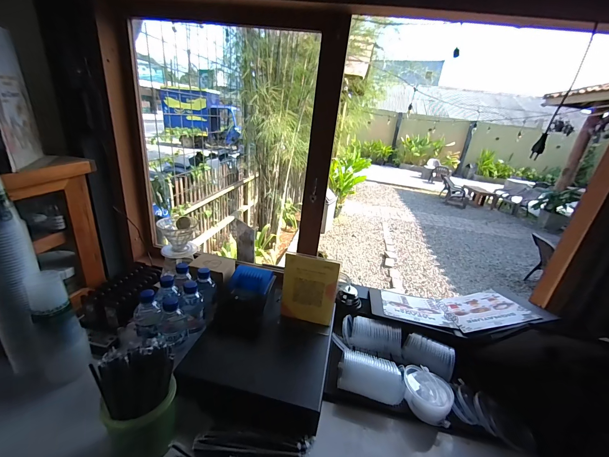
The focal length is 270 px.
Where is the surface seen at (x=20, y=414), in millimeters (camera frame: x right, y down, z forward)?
(-655, 428, 619)

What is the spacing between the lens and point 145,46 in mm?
1579

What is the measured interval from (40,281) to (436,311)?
42.79 inches

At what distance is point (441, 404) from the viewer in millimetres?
610

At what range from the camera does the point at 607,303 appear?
0.704m

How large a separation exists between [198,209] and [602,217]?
2.539 meters

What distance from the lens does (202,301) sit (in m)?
0.689

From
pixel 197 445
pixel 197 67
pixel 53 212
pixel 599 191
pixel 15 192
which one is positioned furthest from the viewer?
pixel 197 67

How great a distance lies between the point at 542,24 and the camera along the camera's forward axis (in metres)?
0.580

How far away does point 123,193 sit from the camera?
3.010 feet

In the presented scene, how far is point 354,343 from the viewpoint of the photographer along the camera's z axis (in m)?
0.787

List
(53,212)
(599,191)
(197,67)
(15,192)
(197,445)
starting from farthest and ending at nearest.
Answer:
(197,67), (53,212), (599,191), (15,192), (197,445)

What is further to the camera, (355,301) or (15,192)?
(355,301)

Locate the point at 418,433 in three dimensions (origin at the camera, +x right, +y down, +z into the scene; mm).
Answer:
(275, 494, 648)

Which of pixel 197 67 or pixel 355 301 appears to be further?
pixel 197 67

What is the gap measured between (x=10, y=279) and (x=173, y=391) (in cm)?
41.0

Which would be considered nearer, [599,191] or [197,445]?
[197,445]

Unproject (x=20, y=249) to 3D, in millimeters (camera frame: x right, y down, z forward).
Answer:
(-588, 42, 556)

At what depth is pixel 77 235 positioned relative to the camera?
78.0 cm

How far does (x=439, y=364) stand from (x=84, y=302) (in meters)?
0.987

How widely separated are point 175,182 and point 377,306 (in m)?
1.884

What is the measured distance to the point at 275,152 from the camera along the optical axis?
2.862 metres

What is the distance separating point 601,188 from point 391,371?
68.9 centimetres
